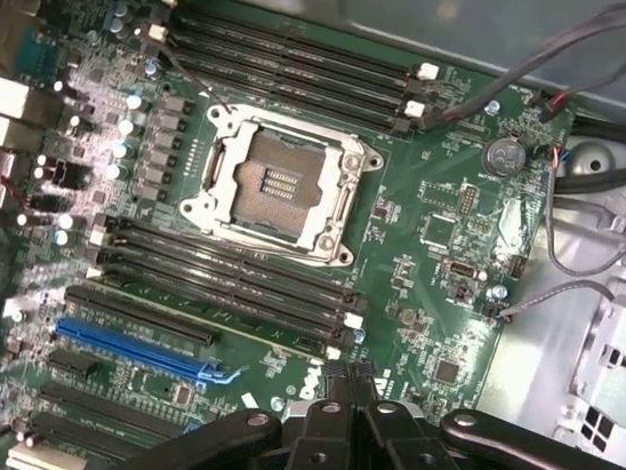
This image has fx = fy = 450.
Which lies at a shorter distance from the camera: point (152, 315) or point (622, 327)?
Point (622, 327).
Let me know the depth of the empty processor socket seen at (281, 186). Use millimeters. A rough figure will do. Write numbers in words.
Two hundred fifty-five millimetres.
I want to know how far the green motherboard seen at (439, 270) is from the camera. Use millimeters. A rough figure will do. Write numbers in words.
Two hundred fifty millimetres.
Judge whether point (617, 280) lies more than 400 millimetres away from the camera.
No.
Depth of point (34, 54) from the viewer, in millimeters? A rough figure will do. Write numbers in words.
Two hundred sixty-two millimetres.
Tell me the distance from the camera to point (448, 70). Use millimeters. A rough figure will do. Write numbers in words.
Two hundred forty-seven millimetres.
Give me the depth of point (568, 202). Use millimeters. A rough figure will do. Write numbers in words.
Two hundred fifty-six millimetres.
Quick one: depth of point (592, 181), in millimeters? A rough figure will do. Write numbers in words.
Two hundred fifty millimetres.
